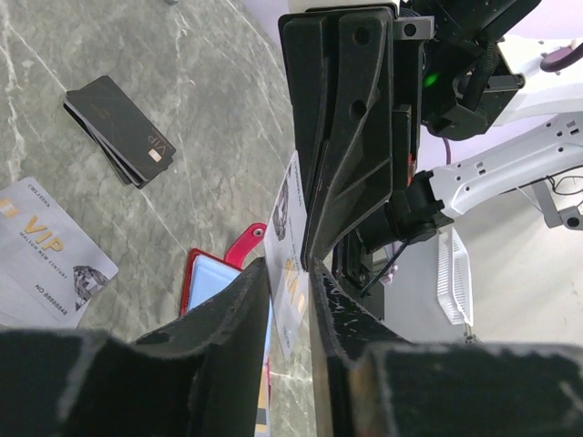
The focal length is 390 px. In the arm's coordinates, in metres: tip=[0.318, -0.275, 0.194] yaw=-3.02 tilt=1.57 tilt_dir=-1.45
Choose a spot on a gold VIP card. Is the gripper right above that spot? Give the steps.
Gold VIP card: pixel (20, 227)
Spot straight below the gripper: (74, 365)
Gap right in the picture ≈ -0.063 m
Gap up in the picture ≈ 0.067 m
Picture right, in the arm's axes = (cos(yaw), sin(yaw)) = (cos(-3.02), sin(-3.02)) = (-0.993, -0.121)
Picture up, in the arm's axes = (-sin(yaw), cos(yaw)) = (0.121, -0.993)
Move = gap right × picture right + gap up × picture up = -0.063 × (-0.993, -0.121) + 0.067 × (0.121, -0.993) = (0.071, -0.059) m
Target = tip + move = (0.318, -0.275) + (0.071, -0.059) = (0.389, -0.334) m
Length of the move = √(0.071² + (-0.059)²) = 0.092 m
Lined up (within 0.02 m)? 0.092 ≥ 0.02, so no
